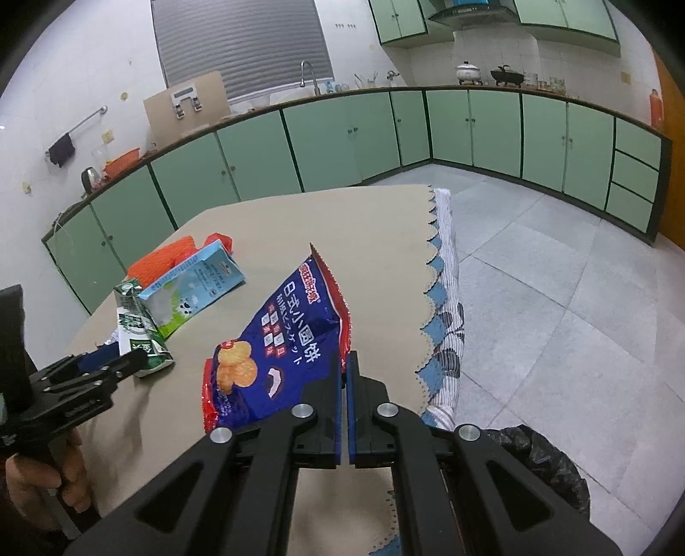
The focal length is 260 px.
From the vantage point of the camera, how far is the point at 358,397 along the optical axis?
89 mm

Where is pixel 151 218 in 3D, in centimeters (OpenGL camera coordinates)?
(-114.4, 44.0, -123.6)

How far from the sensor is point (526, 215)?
4.079ft

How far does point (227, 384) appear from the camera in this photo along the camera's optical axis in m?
0.161

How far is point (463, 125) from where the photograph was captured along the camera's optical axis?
5.659 ft

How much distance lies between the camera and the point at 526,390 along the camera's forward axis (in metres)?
0.567

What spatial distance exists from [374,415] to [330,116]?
1.934 m

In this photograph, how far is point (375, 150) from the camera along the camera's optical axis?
73.77 inches

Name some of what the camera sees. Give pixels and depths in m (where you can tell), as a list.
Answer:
- dark blue biscuit bag (278, 342): 0.165 m
- black bin bag (540, 462)

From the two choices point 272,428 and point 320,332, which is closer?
point 272,428

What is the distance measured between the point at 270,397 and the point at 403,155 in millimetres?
2354

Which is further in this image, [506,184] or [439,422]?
[506,184]

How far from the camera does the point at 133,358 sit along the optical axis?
16.4 centimetres

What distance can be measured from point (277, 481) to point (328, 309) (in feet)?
0.353

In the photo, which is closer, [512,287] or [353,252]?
[353,252]

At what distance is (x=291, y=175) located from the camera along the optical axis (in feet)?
5.354

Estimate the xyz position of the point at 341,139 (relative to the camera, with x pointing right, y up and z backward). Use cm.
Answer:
(-0.3, 110.0, -167.9)

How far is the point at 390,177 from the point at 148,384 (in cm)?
223.7
